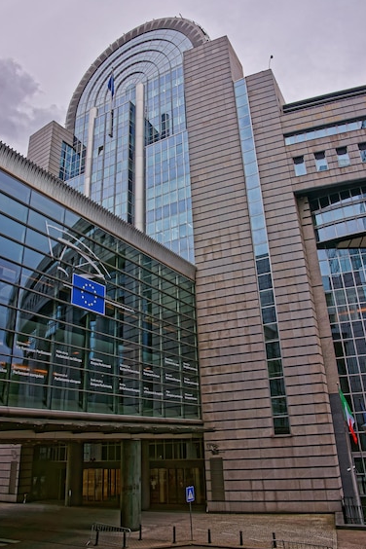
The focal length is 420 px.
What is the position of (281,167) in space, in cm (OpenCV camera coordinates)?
(864, -931, 3678)

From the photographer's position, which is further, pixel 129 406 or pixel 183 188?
pixel 183 188

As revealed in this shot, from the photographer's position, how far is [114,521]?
1030 inches

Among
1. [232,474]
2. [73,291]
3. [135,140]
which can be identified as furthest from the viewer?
[135,140]

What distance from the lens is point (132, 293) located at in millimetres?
26882

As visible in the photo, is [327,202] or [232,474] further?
[327,202]

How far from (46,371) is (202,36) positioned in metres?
47.3

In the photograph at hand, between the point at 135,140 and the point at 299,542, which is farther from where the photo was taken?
the point at 135,140

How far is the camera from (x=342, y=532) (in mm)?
20908

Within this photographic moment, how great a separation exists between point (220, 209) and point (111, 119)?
24.2m

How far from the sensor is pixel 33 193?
2111cm

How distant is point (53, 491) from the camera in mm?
41100

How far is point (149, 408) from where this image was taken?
25547 mm

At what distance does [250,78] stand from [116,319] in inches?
1136

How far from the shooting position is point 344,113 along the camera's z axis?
36.9 m

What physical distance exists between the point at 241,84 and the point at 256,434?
105 ft

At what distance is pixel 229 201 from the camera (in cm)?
3749

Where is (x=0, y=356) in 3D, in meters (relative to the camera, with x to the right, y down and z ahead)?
(-7.34, 3.31, 16.72)

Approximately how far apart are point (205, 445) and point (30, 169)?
2336 cm

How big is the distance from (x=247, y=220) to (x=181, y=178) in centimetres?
941

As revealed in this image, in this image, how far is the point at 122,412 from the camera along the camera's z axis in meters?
22.8

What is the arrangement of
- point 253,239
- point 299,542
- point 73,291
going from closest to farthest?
point 299,542
point 73,291
point 253,239

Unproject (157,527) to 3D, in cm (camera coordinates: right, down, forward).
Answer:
(-150, 1466, 2394)
